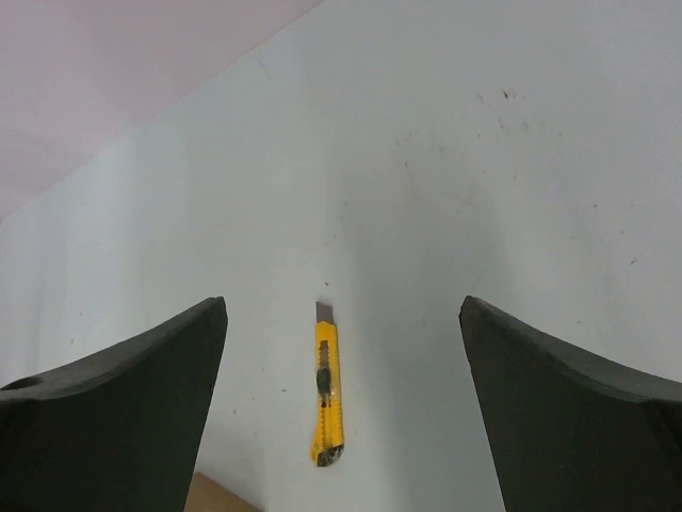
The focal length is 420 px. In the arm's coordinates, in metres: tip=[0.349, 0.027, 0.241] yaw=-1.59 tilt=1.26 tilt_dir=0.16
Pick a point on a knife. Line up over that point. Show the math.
Knife: at (327, 373)
Spot straight below the gripper: (484, 355)
Offset right in the picture ~ -0.140 m
Offset up in the picture ~ -0.010 m
Picture right, in the arm's axes = (cos(yaw), sin(yaw)) = (cos(-1.59), sin(-1.59)) = (-0.019, -1.000)
Picture up, in the arm's axes = (-sin(yaw), cos(yaw)) = (1.000, -0.019)
Move = offset right * picture right + offset up * picture up = -0.140 * (-0.019, -1.000) + (-0.010) * (1.000, -0.019) = (-0.007, 0.140) m
Goal = tip + move = (0.349, 0.027) + (-0.007, 0.140) = (0.342, 0.167) m
Length of the move = sqrt((-0.007)**2 + 0.140**2) = 0.140 m
Lined up before moving (within 0.02 m)? 0.140 >= 0.02, so no
